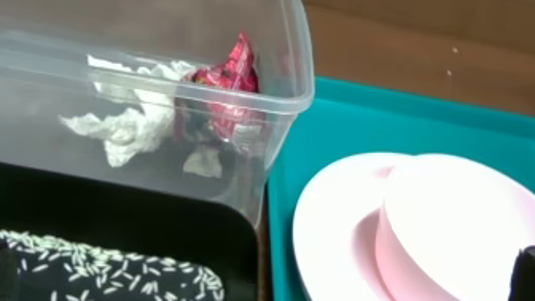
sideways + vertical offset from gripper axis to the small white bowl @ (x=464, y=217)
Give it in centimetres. 11.8 cm right, 13.4 cm down
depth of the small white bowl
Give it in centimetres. 30.8 cm
